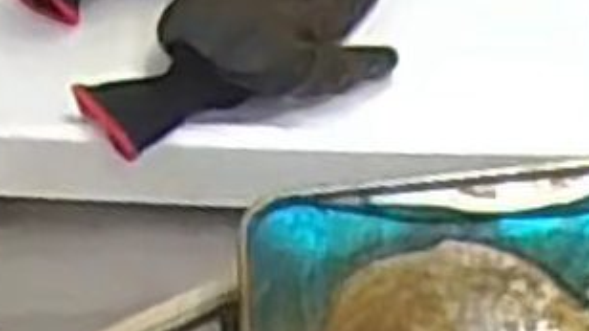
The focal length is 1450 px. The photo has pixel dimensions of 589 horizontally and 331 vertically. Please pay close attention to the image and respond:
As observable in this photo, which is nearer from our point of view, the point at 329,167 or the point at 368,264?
the point at 368,264

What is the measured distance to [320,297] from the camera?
0.567 metres

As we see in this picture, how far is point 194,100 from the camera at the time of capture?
71.5cm

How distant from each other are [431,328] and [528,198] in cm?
8.0

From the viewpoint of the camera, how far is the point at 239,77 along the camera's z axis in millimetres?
697

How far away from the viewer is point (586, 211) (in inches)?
22.86

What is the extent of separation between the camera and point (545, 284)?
56.1 centimetres

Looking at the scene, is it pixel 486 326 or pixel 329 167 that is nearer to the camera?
pixel 486 326

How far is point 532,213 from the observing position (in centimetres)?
58.2

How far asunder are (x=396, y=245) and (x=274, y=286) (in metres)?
0.053

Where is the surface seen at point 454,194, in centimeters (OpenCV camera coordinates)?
(6.5, 1.2, 59.4)

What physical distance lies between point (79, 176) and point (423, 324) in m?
0.220

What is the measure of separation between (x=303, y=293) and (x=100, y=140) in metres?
0.164

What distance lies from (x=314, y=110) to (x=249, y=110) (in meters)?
0.034

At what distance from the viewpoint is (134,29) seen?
2.478 feet

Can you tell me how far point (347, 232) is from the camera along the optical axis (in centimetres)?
58.3

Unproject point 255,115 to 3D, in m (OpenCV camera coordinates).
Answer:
(-0.019, -0.025, 0.717)

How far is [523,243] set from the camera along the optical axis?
575mm

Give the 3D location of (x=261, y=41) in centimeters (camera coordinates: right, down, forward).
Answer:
(-1.6, -6.1, 70.5)

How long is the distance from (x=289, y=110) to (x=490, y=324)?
0.205m

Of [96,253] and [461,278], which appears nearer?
[461,278]
